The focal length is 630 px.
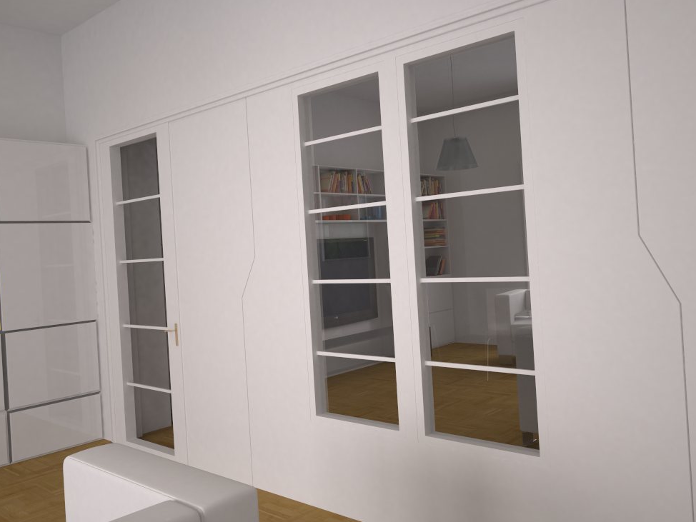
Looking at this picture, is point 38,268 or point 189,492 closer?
point 189,492

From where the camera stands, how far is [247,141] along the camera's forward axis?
12.9 ft

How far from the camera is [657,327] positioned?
94.0 inches

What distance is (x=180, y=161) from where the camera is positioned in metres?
4.43

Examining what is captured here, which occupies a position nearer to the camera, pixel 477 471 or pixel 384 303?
pixel 477 471

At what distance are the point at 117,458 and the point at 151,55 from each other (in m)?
3.43

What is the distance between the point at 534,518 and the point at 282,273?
1.88 meters

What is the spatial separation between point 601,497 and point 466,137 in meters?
1.64

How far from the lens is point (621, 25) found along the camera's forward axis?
2409mm

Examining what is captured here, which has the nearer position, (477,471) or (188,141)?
(477,471)

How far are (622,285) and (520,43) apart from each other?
3.62 ft

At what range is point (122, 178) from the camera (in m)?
5.31

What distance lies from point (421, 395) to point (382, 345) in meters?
0.35

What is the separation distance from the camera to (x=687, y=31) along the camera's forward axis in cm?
226

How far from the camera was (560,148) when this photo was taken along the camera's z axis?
260 centimetres

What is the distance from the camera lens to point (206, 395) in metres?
4.36

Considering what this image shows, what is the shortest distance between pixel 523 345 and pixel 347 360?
1070mm

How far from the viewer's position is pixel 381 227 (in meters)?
3.31

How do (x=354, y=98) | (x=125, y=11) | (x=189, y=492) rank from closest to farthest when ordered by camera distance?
(x=189, y=492), (x=354, y=98), (x=125, y=11)

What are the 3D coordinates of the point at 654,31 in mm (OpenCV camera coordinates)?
(1141, -855, 2331)

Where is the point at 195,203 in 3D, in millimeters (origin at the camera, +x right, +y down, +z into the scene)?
(-1044, -392, 4332)

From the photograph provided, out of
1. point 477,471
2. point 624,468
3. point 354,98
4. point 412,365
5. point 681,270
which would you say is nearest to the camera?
point 681,270

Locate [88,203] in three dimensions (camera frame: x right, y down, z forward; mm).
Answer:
(-2173, -480, 5315)
